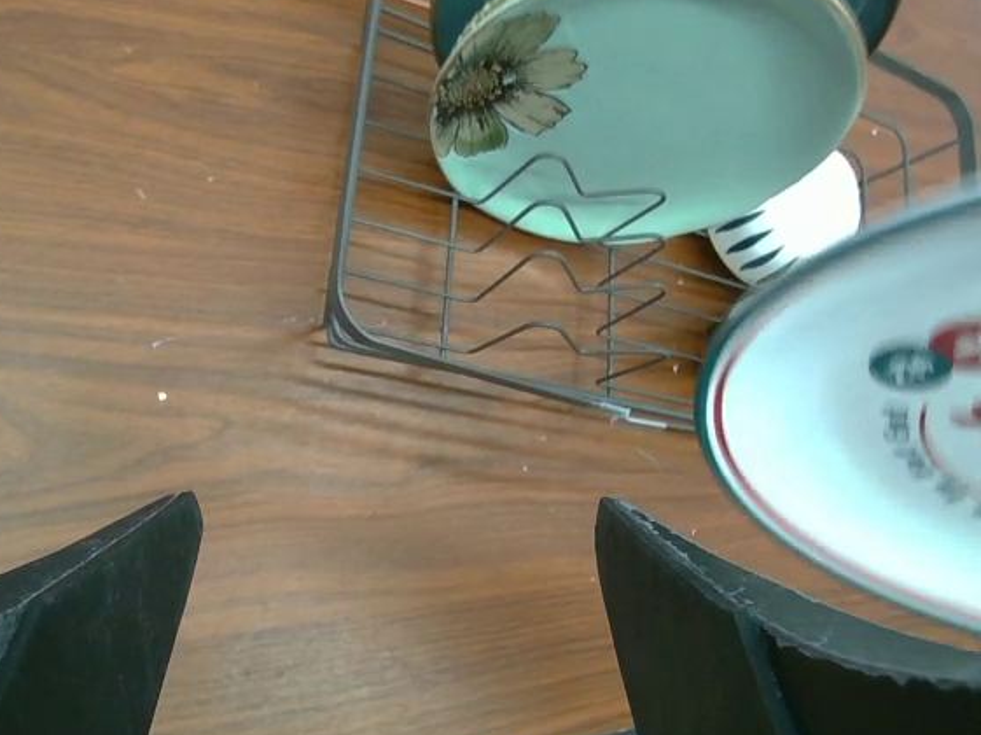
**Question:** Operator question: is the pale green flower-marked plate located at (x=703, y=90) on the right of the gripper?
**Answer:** Yes.

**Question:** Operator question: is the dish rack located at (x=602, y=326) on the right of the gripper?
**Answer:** Yes.

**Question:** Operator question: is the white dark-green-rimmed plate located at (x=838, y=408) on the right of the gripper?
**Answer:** Yes.

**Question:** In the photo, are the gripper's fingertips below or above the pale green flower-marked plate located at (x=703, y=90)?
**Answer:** Below.

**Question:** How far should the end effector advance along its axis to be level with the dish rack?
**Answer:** 237mm.

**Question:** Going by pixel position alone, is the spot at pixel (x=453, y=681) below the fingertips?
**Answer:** Yes.

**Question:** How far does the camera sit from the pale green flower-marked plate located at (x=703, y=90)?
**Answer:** 307mm.

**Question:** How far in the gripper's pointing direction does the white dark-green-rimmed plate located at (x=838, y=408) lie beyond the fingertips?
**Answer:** 47mm.

